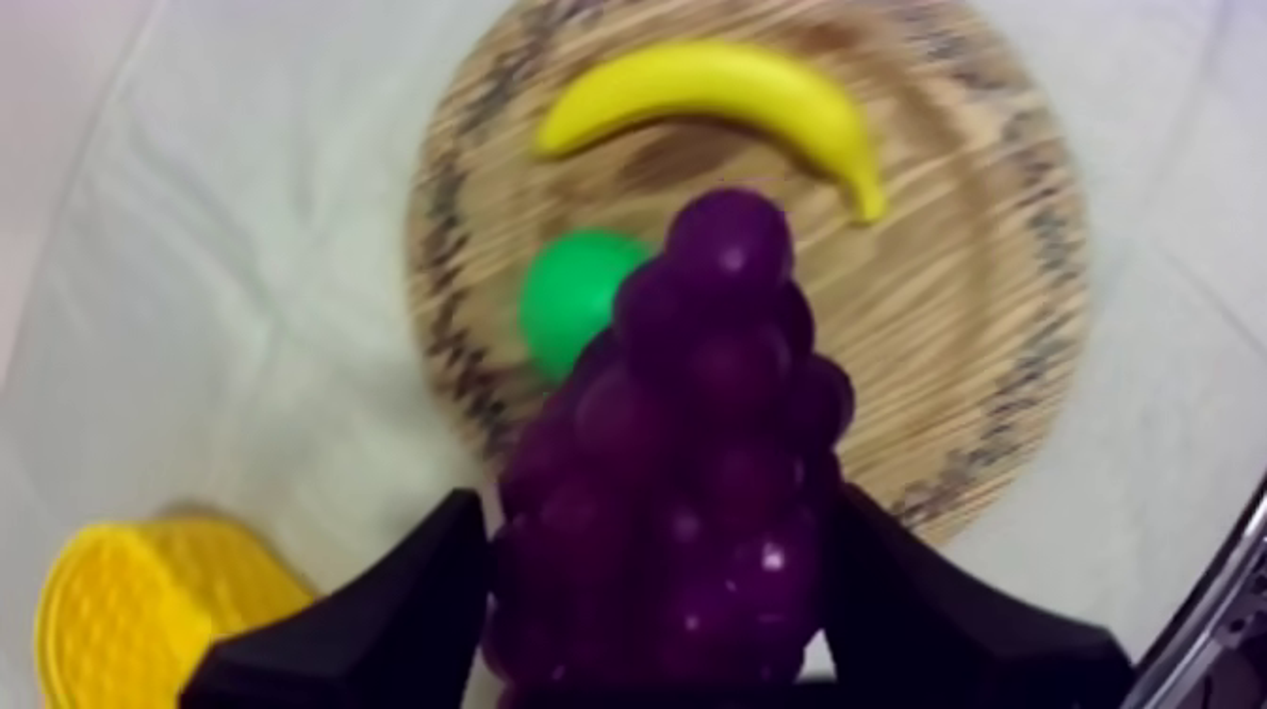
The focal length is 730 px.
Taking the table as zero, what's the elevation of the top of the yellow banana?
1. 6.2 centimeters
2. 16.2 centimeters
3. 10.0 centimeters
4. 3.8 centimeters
4
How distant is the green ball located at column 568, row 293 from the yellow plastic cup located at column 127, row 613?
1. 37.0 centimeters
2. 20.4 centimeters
1
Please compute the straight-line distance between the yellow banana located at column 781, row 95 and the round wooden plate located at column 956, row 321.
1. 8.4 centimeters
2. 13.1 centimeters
2
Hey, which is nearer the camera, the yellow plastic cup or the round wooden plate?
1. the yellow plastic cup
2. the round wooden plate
2
